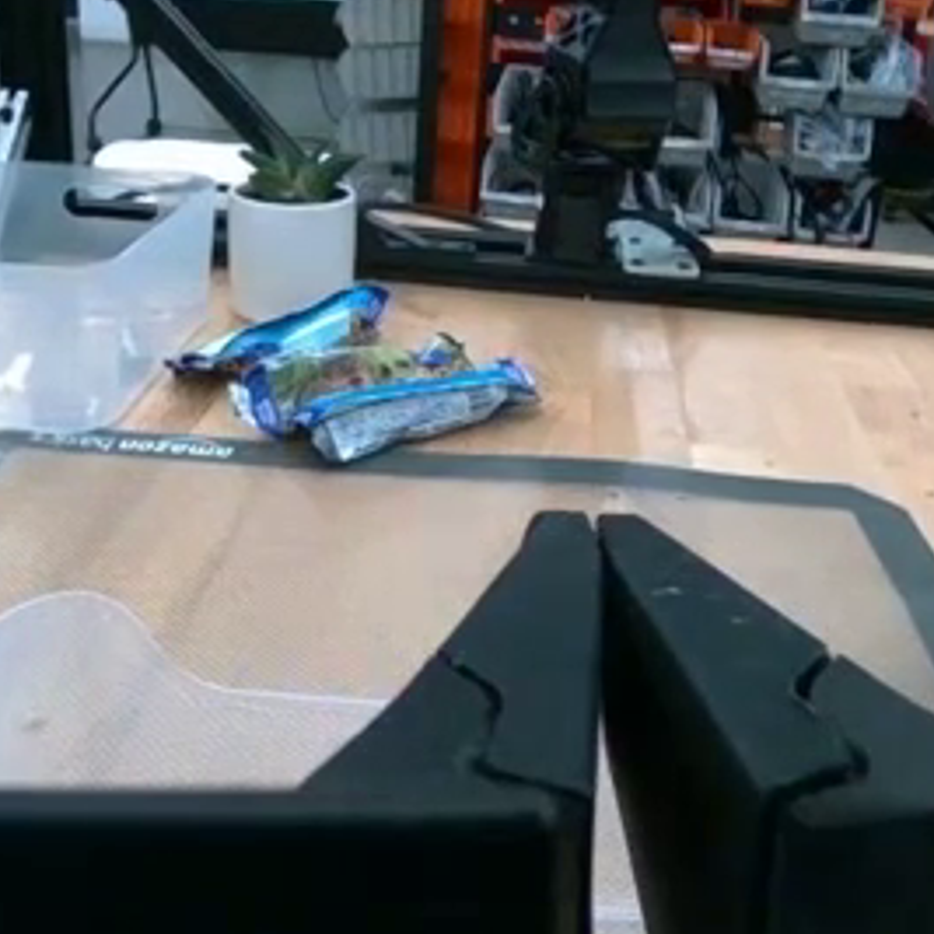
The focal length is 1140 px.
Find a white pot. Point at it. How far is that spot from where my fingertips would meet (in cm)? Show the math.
Where the fingertips would meet: pixel (598, 553), depth: about 10.9 cm
White pot: pixel (288, 236), depth: about 65.7 cm
Forward = object depth - fingertip depth = 65.7 - 10.9 = 54.8 cm
Right of the fingertips: about -12.6 cm
Down from the fingertips: about -9.1 cm
Straight-line distance = sqrt(forward^2 + right^2 + down^2) = sqrt(54.8^2 + (-12.6)^2 + (-9.1)^2) = 57.0 cm
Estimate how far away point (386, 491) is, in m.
0.503
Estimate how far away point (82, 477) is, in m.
0.492
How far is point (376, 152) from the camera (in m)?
2.935
